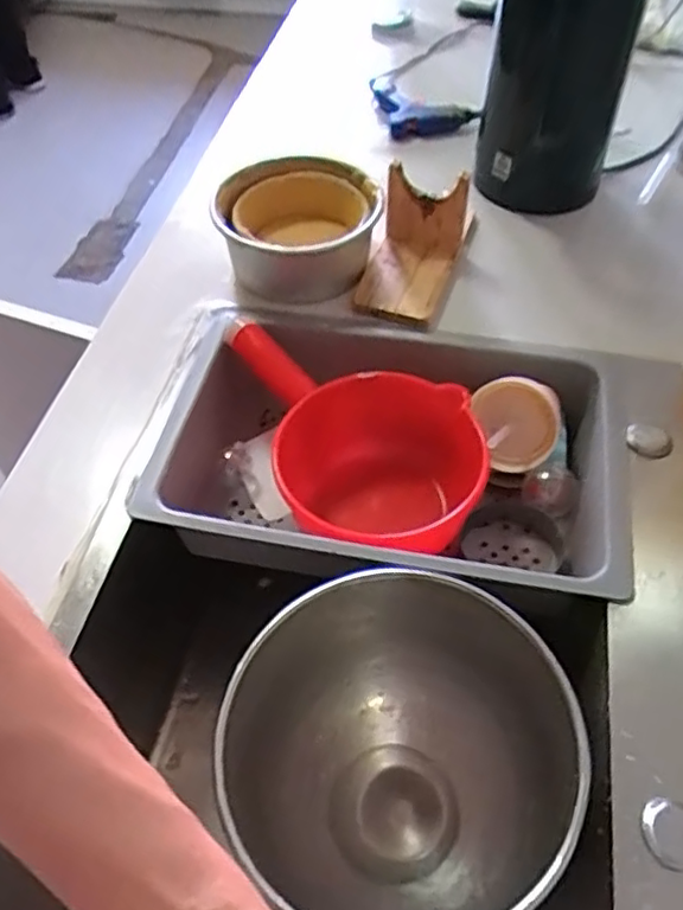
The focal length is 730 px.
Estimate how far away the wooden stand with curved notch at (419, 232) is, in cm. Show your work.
Endpoints: (463, 172), (422, 323)
Actual size ≈ 15.1 cm
Size in the image = √((463 − 422)² + (323 − 172)²) = 156 px
Depth = focal length × actual size ÷ size in the image = 730 × 15.1 ÷ 156 = 70.7 cm
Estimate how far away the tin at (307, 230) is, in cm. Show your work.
Endpoints: (209, 214), (383, 214)
Actual size ≈ 17.5 cm
Size in the image = 383 − 209 = 174 px
Depth = focal length × actual size ÷ size in the image = 730 × 17.5 ÷ 174 = 73.4 cm
